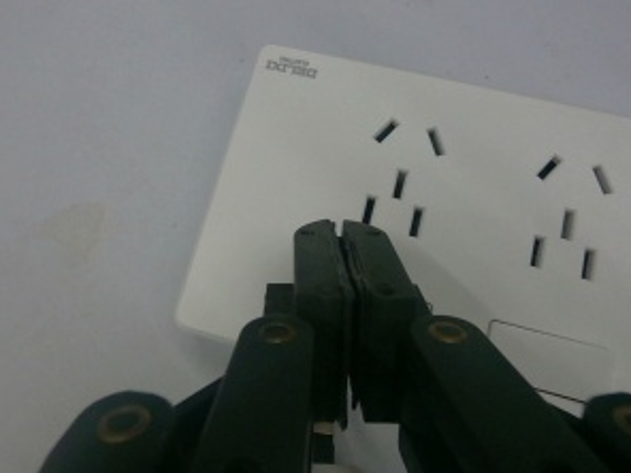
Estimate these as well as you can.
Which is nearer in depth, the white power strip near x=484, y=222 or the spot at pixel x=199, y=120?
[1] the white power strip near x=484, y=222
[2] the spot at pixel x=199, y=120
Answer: [1] the white power strip near x=484, y=222
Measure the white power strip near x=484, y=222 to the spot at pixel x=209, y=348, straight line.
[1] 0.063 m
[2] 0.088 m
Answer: [2] 0.088 m
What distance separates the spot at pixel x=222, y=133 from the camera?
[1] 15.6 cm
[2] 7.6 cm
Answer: [1] 15.6 cm
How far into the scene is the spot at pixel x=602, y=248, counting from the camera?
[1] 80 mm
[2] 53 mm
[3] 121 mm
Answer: [3] 121 mm
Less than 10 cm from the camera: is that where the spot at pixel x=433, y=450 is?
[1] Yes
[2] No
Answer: [1] Yes
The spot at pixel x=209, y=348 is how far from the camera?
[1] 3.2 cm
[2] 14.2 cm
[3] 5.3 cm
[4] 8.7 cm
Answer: [2] 14.2 cm
